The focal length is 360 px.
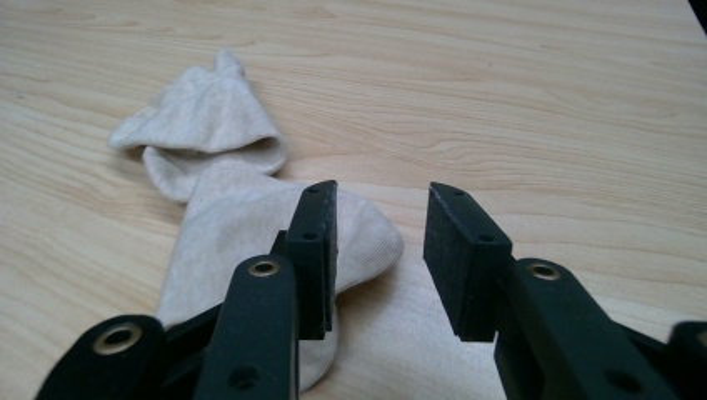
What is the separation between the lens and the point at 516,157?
20.6 cm

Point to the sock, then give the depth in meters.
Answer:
(232, 207), 0.157 meters

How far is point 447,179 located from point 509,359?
0.135m

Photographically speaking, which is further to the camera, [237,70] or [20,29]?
[20,29]

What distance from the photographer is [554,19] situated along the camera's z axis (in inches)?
12.22

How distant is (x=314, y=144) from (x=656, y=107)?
0.223m

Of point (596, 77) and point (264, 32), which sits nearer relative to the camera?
point (596, 77)

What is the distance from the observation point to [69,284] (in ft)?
0.526

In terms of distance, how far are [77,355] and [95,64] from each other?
0.986 feet

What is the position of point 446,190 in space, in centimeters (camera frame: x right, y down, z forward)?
(2.6, -0.3, 10.1)

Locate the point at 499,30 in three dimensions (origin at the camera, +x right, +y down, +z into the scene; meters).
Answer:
(0.122, -0.141, 0.298)

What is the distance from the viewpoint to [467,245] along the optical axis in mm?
76

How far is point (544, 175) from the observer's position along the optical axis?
197 mm

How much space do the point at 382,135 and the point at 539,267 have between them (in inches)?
6.17

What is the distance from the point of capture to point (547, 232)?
0.175 metres

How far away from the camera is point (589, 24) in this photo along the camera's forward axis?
0.304 m

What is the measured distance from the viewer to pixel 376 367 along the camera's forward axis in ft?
0.449

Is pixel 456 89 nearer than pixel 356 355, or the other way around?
pixel 356 355
